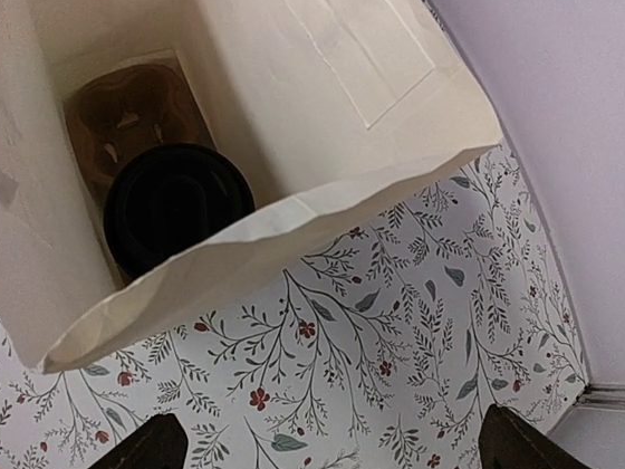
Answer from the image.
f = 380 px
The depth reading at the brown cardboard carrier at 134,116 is 0.30 metres.
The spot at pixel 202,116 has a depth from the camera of 0.30 metres.
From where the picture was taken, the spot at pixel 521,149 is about 0.50 metres away.
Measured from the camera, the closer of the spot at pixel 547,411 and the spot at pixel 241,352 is the spot at pixel 241,352.
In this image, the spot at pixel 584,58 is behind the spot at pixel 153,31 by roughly 0.11 metres.
